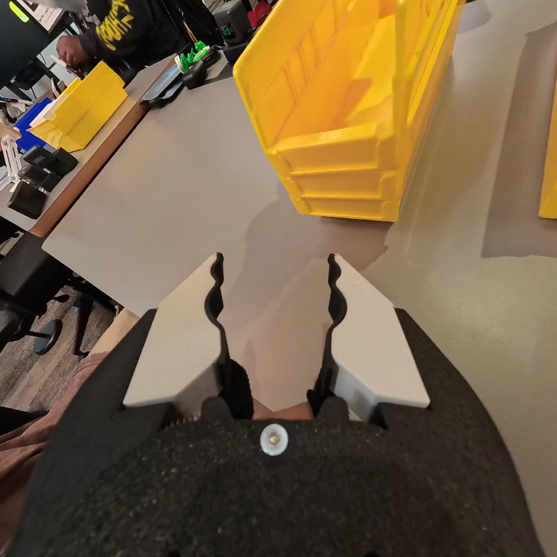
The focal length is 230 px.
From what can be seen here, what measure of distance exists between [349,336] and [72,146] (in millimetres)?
1095

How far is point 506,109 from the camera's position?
22.9cm

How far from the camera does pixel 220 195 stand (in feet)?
1.226

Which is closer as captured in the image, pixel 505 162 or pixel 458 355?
pixel 458 355

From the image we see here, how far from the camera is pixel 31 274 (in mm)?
927

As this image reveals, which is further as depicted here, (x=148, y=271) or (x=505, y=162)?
(x=148, y=271)

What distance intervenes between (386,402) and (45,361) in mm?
2190

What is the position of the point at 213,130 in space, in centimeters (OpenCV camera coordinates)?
(-13.6, -30.9, 48.8)

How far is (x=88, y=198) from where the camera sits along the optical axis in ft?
2.057

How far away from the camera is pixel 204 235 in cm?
34.5

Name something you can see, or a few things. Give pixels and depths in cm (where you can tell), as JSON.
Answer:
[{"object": "blue bin", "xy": [26, 138]}, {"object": "grey table", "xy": [180, 186], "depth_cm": 44.2}, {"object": "office chair", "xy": [30, 316], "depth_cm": 98.7}]

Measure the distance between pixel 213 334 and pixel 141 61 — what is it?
5.027ft

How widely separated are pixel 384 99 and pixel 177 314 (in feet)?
0.972

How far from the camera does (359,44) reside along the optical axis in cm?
26.9

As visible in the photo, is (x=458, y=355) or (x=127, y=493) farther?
(x=458, y=355)

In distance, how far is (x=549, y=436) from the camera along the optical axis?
13.0 cm

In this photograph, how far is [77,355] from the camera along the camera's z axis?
4.595ft

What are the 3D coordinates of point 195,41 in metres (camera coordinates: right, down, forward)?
(-0.411, -1.181, 1.165)
